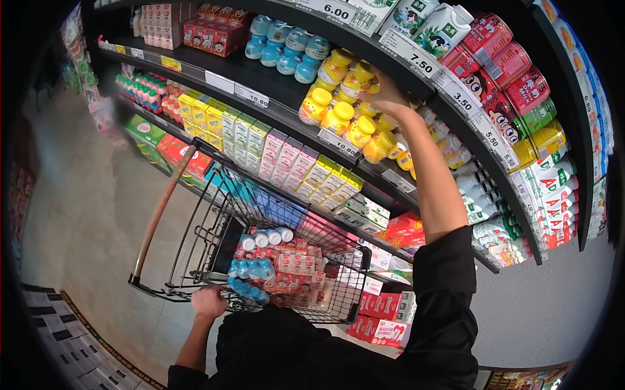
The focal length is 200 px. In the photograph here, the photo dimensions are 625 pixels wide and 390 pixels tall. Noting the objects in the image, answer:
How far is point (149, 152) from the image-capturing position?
0.873 metres

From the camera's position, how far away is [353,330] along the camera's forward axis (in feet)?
3.747

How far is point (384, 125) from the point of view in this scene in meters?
0.412

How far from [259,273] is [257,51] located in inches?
29.25

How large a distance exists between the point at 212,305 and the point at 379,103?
602mm

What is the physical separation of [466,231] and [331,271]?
3.997 feet

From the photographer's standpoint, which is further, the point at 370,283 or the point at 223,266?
the point at 370,283

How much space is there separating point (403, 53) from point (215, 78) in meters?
0.388

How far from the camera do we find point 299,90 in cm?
47.2

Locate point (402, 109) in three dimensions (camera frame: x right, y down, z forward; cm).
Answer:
(14.5, -14.8, 28.5)

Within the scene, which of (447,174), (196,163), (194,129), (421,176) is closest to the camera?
(447,174)

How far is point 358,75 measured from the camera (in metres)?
0.343

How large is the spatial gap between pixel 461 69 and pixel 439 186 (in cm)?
17.9

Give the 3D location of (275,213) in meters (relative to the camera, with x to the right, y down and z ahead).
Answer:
(-0.173, 0.068, 0.860)

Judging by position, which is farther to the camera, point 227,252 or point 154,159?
point 154,159

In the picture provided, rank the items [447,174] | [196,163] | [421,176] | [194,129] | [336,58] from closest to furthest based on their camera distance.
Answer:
[447,174] < [421,176] < [336,58] < [194,129] < [196,163]

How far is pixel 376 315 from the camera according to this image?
1.066 meters

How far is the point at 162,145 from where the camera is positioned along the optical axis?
2.512 ft

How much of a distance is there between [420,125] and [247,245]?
0.684 meters

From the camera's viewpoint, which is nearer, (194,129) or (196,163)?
(194,129)

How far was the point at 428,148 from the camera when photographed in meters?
0.263

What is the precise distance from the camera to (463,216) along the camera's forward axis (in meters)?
0.222

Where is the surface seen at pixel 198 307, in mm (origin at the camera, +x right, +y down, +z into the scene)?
(-307, 289, 406)
